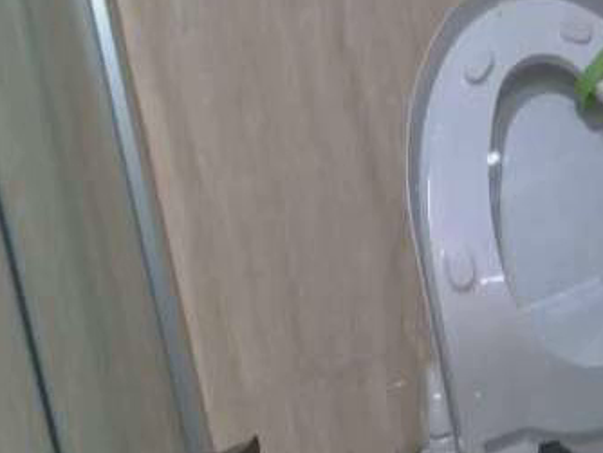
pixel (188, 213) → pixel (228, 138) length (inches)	4.6
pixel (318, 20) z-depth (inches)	39.6
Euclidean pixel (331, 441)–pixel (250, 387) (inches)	6.1
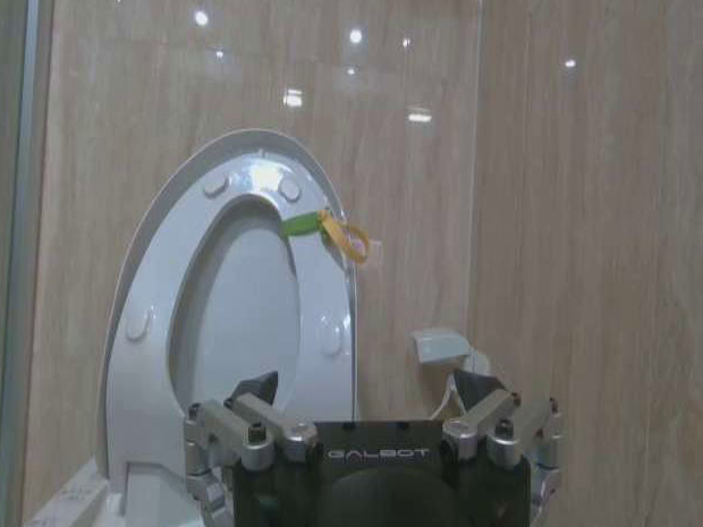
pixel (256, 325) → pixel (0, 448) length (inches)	28.2
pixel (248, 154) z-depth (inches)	26.1
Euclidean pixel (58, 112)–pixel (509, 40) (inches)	42.8
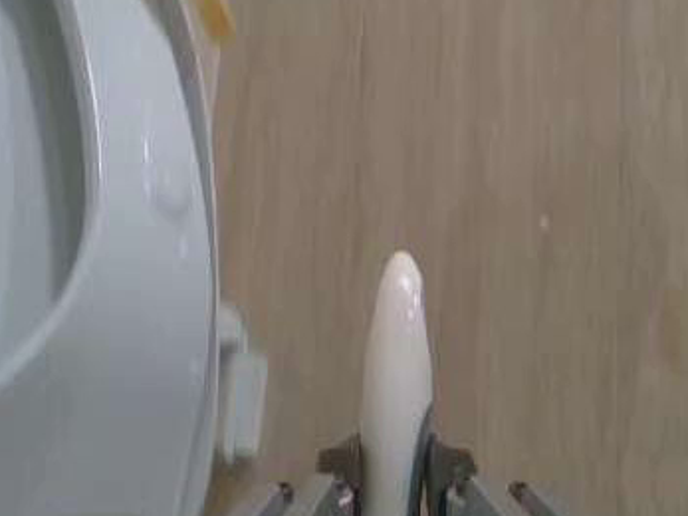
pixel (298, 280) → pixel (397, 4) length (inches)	11.0
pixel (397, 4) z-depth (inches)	31.0
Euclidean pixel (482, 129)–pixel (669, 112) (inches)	7.2
